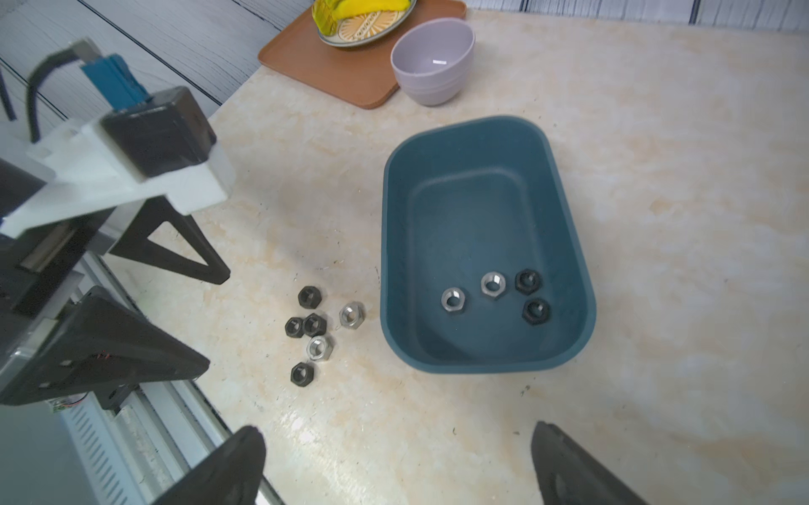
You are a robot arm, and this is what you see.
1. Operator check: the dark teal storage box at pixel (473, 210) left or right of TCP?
right
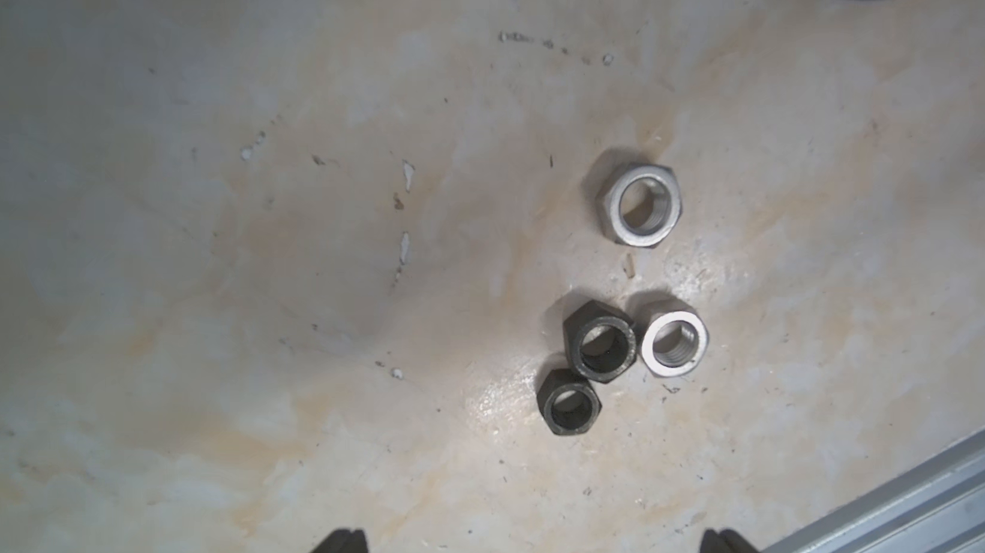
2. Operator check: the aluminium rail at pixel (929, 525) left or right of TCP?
right
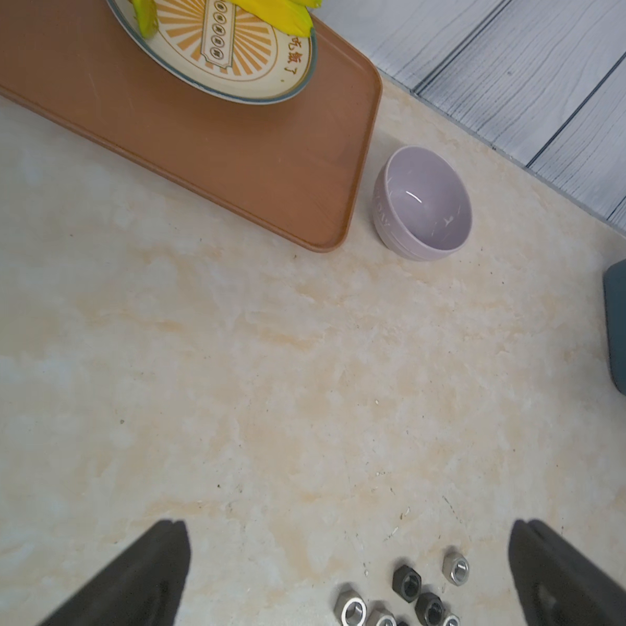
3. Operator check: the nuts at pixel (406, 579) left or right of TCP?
right
